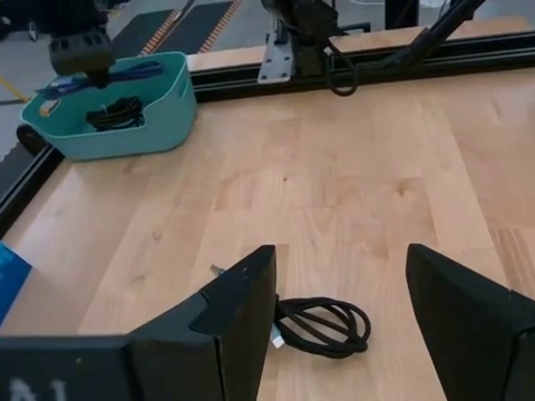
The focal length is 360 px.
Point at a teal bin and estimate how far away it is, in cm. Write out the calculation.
Location: (88, 140)
Opposite edges: (25, 122), (194, 97)
Size in pixels = √((194 - 25)² + (122 - 97)²) = 171 px
Real size ≈ 21.3 cm
Distance = focal length · real size / size in pixels = 360 · 21.3 / 171 = 44.8 cm
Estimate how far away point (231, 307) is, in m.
0.07
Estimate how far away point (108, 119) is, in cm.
51.3
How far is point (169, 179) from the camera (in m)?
0.44
